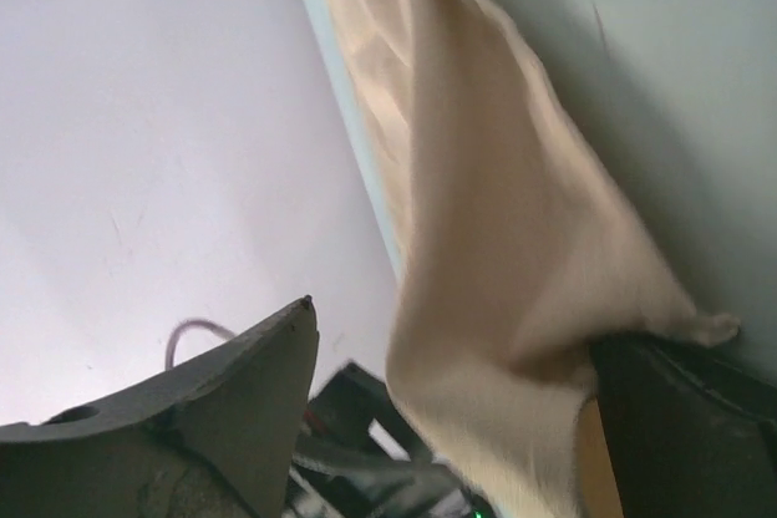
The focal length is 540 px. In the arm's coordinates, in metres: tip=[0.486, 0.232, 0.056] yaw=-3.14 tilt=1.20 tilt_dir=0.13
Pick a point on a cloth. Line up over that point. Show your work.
Cloth: pixel (536, 270)
Where the gripper would land: (452, 306)
Offset right in the image ≈ 0.006 m
Offset up in the image ≈ 0.016 m
Image right, in the arm's axes = (cos(yaw), sin(yaw)) = (cos(-3.14), sin(-3.14)) = (-1.000, -0.002)
Image up, in the arm's axes = (-sin(yaw), cos(yaw)) = (0.002, -1.000)
Move = offset right × image right + offset up × image up = 0.006 × (-1.000, -0.002) + 0.016 × (0.002, -1.000) = (-0.006, -0.016) m
Goal = tip + move = (0.486, 0.232) + (-0.006, -0.016) = (0.480, 0.216) m
Length of the move = √((-0.006)² + (-0.016)²) = 0.017 m
Lined up to begin with (within 0.02 m)? 0.017 < 0.02, so yes
